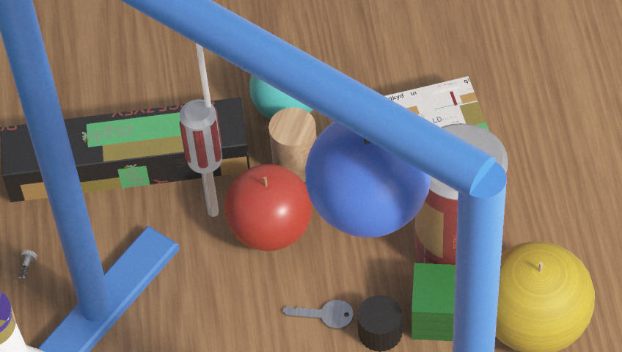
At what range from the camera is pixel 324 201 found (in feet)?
3.296

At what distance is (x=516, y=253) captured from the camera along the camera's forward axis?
138.6 cm

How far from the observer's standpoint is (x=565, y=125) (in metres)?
1.531

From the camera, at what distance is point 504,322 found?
4.508 ft

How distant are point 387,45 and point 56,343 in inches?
14.78

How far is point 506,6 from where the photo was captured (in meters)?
1.600

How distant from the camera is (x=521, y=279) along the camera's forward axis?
1369 mm

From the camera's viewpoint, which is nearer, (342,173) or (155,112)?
(342,173)

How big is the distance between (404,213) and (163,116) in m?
0.530

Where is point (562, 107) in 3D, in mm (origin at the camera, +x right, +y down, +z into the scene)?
(201, -55, 1541)

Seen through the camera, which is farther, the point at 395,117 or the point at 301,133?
the point at 301,133

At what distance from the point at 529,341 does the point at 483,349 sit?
30.8 cm

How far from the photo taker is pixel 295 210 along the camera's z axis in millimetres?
1439

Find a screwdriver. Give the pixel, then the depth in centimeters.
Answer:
(202, 146), 108.7 centimeters

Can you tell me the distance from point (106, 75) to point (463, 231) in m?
0.661

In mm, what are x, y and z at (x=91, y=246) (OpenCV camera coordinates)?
(-155, 49, 1359)

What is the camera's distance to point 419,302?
1400 millimetres

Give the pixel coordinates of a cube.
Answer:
(433, 302)

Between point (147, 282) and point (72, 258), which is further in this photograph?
point (147, 282)
